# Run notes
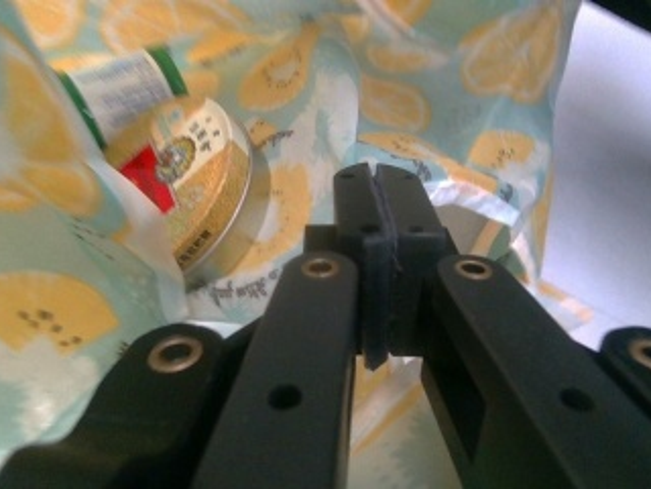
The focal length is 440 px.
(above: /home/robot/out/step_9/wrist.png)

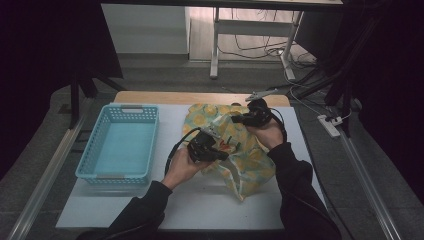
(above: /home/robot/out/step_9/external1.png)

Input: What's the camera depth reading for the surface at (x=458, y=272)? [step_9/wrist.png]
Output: ~8.3 cm.
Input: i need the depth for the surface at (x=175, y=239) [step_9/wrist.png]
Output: ~16.5 cm.
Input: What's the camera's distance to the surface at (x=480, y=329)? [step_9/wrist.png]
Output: ~6.7 cm.
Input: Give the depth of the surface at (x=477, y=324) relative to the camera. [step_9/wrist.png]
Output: ~6.8 cm.
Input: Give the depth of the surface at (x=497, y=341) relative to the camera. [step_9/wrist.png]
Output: ~6.4 cm.
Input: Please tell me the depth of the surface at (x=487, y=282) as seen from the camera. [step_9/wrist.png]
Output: ~7.9 cm.
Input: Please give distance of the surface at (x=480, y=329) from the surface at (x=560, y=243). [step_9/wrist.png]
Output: ~20.1 cm.
